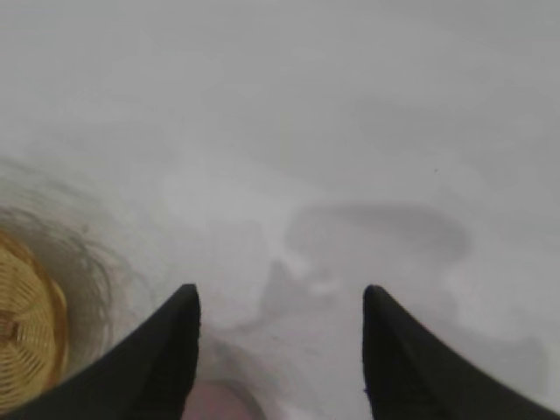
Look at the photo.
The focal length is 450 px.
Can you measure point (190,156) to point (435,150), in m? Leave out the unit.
0.143
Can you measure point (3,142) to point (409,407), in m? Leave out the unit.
0.319
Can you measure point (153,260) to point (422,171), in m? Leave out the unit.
0.163
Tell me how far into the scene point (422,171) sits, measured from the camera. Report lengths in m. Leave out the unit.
0.244
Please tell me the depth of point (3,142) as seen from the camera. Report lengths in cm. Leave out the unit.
30.9
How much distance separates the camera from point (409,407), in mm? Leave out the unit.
84
